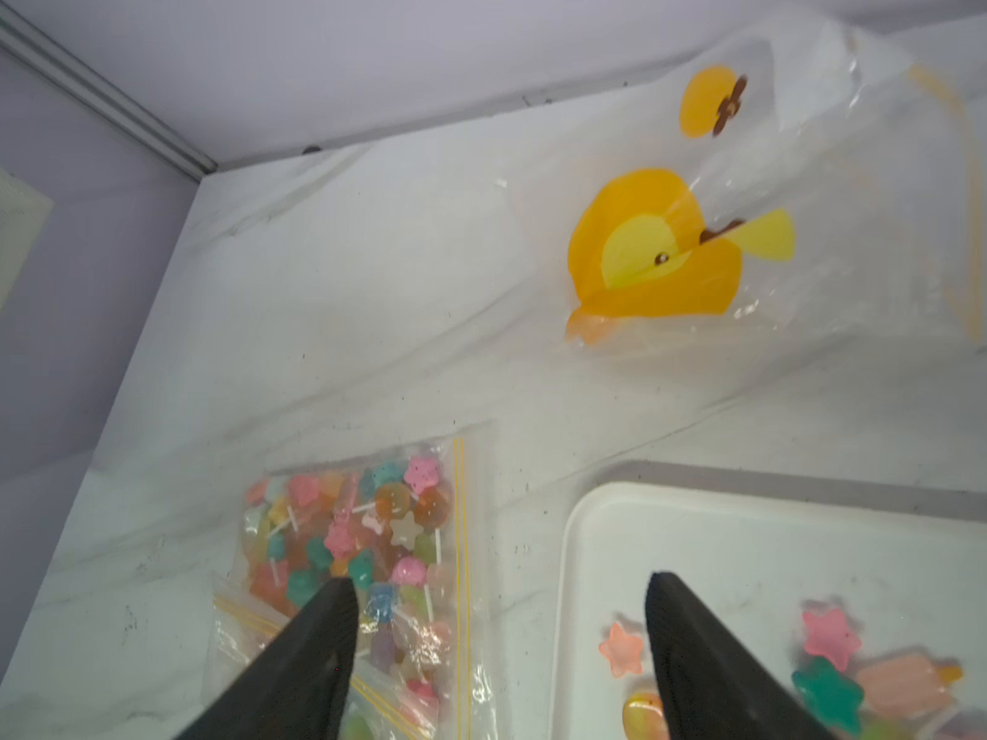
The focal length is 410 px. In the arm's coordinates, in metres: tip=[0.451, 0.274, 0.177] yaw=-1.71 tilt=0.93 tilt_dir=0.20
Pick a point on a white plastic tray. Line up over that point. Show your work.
White plastic tray: pixel (978, 592)
Going straight down, the gripper lands at: (611, 568)
Offset right in the picture ≈ 0.146 m
Offset up in the picture ≈ -0.005 m
Picture right, in the arm's axes = (cos(yaw), sin(yaw)) = (cos(-1.71), sin(-1.71)) = (-0.139, -0.990)
Picture up, in the arm's axes = (-sin(yaw), cos(yaw)) = (0.990, -0.139)
Move = offset right × picture right + offset up × picture up = 0.146 × (-0.139, -0.990) + (-0.005) × (0.990, -0.139) = (-0.025, -0.144) m
Goal = tip + move = (0.451, 0.274) + (-0.025, -0.144) = (0.426, 0.130) m
Distance to move = √((-0.025)² + (-0.144)²) = 0.146 m
Lined up before the move (within 0.02 m)? 0.146 ≥ 0.02, so no
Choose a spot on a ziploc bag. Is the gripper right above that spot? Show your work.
Ziploc bag: pixel (805, 168)
Going straight down, the gripper lands at: (611, 568)
Offset right in the picture ≈ 0.136 m
Offset up in the picture ≈ 0.206 m
Picture right, in the arm's axes = (cos(yaw), sin(yaw)) = (cos(-1.71), sin(-1.71)) = (-0.139, -0.990)
Picture up, in the arm's axes = (-sin(yaw), cos(yaw)) = (0.990, -0.139)
Move = offset right × picture right + offset up × picture up = 0.136 × (-0.139, -0.990) + 0.206 × (0.990, -0.139) = (0.185, -0.163) m
Goal = tip + move = (0.451, 0.274) + (0.185, -0.163) = (0.636, 0.111) m
Distance to move = √(0.185² + (-0.163)²) = 0.247 m
Lined up (within 0.02 m)? 0.247 ≥ 0.02, so no
